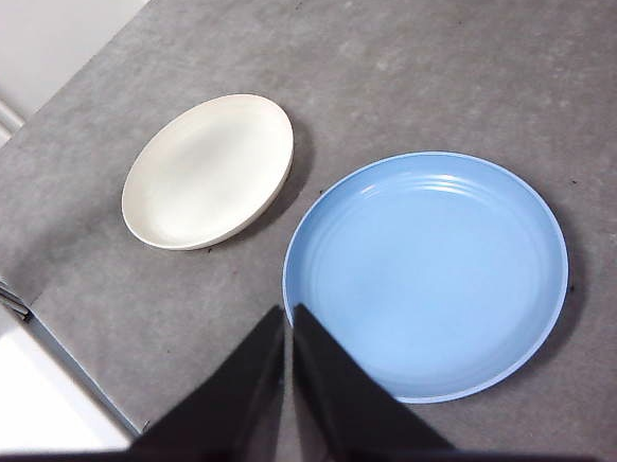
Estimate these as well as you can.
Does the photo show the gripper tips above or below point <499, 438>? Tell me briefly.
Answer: The gripper tips appear above point <499, 438> in the photo.
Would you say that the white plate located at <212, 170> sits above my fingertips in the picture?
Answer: Yes.
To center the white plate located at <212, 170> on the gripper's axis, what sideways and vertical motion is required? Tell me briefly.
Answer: Go 81 millimetres to the left and 81 millimetres down.
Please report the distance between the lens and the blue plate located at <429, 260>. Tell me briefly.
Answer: Around 363 millimetres.
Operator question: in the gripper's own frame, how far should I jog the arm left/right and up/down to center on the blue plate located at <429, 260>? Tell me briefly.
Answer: Move 108 millimetres to the right and 97 millimetres down.
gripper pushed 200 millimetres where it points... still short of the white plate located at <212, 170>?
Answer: Yes.
